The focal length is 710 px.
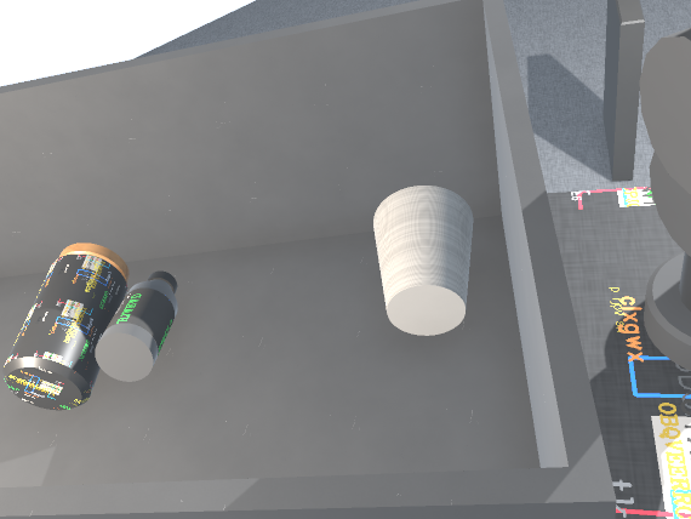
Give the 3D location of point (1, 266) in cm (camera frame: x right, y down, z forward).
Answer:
(-38.0, 0.7, 76.0)

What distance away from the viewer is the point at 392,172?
64.2 centimetres

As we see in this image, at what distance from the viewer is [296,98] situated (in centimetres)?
59.1

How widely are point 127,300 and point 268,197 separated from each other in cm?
16.2

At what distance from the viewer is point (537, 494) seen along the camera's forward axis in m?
0.257

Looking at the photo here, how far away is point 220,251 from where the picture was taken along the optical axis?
72.3cm

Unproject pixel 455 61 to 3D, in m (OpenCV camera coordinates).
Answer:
(0.085, -0.155, 0.561)

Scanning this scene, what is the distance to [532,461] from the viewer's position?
1.631 ft

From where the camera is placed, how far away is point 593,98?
218.9cm

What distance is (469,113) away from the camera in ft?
1.950

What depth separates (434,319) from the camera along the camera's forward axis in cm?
56.0

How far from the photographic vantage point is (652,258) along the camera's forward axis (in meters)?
0.606

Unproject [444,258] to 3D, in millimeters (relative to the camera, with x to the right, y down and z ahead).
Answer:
(75, -1, 550)

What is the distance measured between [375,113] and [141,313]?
0.856 feet
